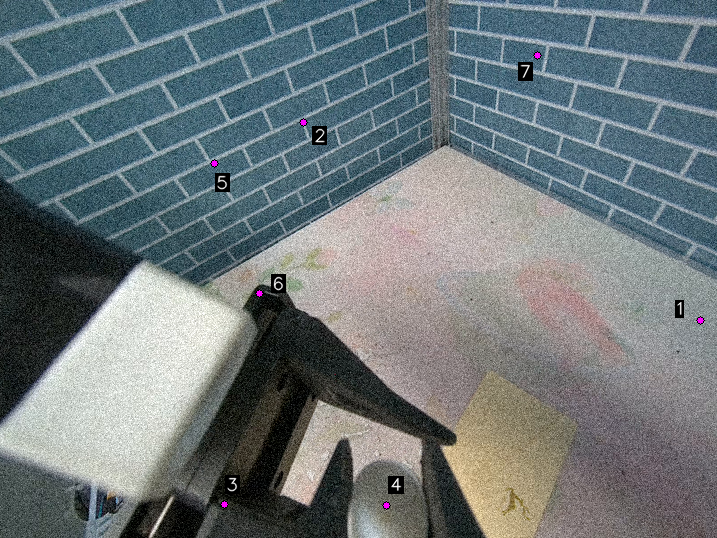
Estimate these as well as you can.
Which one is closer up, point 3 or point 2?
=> point 3
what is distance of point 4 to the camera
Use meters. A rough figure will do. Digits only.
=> 0.08
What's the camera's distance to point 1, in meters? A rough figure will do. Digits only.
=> 0.36
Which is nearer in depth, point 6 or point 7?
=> point 6
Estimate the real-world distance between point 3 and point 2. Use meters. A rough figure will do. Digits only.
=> 0.63
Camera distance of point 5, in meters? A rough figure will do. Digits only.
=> 0.59
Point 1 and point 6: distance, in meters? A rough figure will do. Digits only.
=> 0.55
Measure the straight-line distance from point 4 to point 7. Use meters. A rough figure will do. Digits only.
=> 0.66
